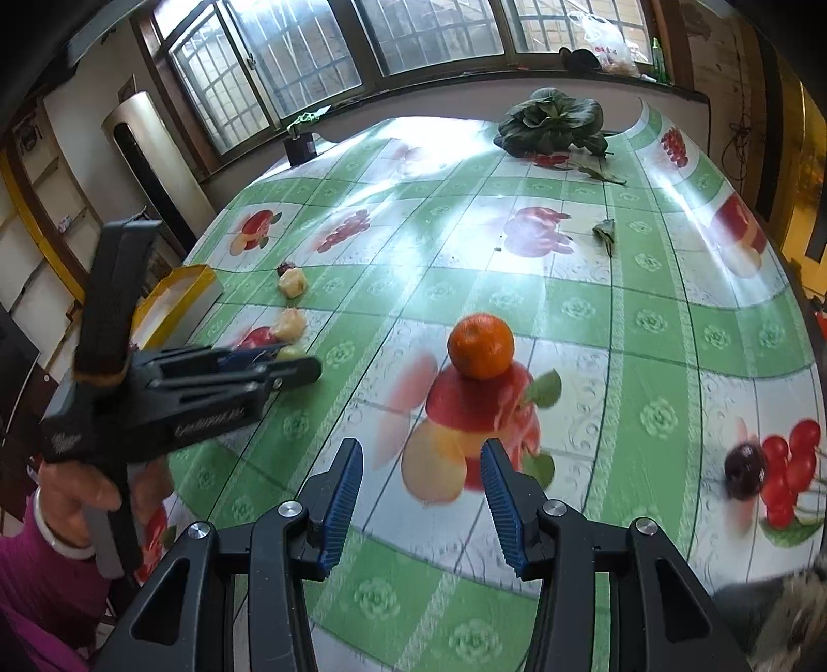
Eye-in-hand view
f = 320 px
**What's the actual width across the orange tangerine seen at (481, 347)?
A. 3.5 centimeters B. 1.7 centimeters**
A

**Say the depth of the leafy green vegetable seen at (553, 127).
A. 8.8 centimeters B. 16.6 centimeters C. 31.3 centimeters D. 59.1 centimeters**
C

**quick check: the dark small pot seen at (300, 145) or the orange tangerine seen at (481, 347) closer to cam?
A. the dark small pot B. the orange tangerine**
B

